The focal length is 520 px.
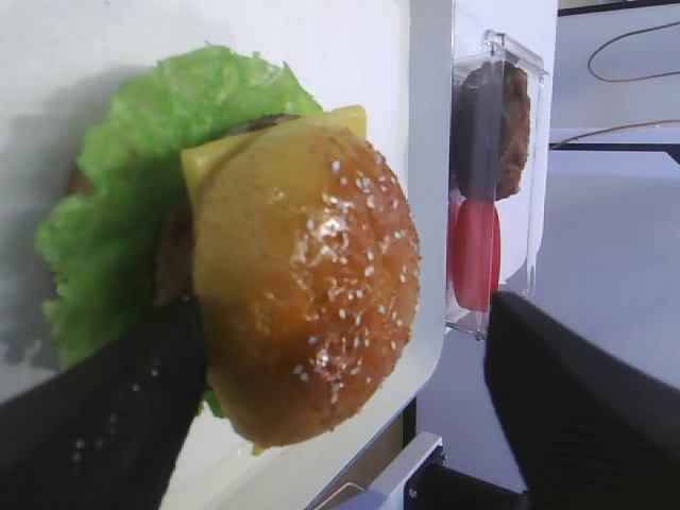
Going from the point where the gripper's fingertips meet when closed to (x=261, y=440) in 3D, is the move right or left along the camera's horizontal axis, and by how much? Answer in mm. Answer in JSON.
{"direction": "left", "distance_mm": 19}

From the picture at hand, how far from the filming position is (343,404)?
12.3cm

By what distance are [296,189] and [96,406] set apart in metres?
0.059

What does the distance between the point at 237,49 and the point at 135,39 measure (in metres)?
0.044

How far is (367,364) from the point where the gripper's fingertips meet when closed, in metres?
0.010

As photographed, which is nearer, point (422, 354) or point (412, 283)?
point (412, 283)

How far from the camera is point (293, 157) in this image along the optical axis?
12.0cm

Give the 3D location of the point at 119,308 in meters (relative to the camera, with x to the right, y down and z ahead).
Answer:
(-0.057, 0.020, 0.134)

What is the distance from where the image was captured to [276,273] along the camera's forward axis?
109mm

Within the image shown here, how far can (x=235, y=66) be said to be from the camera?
0.468ft

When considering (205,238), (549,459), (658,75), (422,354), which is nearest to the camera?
(549,459)

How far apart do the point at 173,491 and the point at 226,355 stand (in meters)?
0.105

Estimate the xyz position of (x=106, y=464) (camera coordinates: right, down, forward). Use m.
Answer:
(-0.034, 0.033, 0.075)

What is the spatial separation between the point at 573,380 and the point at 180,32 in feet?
0.492

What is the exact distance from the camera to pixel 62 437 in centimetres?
6.4

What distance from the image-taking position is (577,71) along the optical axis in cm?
138.8

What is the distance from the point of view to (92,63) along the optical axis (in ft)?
0.472

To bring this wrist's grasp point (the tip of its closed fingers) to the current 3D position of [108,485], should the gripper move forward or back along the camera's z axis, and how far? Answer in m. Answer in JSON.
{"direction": "back", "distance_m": 0.046}

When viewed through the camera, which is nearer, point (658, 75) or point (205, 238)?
point (205, 238)

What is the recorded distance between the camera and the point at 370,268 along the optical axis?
126 millimetres

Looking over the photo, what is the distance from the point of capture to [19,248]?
133 mm

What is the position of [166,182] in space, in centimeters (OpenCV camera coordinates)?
(-4.5, -1.3, 13.5)

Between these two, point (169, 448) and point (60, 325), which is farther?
point (60, 325)

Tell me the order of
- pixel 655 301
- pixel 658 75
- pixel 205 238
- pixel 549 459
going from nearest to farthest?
pixel 549 459, pixel 205 238, pixel 658 75, pixel 655 301

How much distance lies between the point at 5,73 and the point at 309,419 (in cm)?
10.9

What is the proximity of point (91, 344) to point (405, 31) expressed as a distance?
0.247m

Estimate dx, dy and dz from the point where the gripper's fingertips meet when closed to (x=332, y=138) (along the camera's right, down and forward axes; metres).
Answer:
(-0.003, -0.051, 0.008)
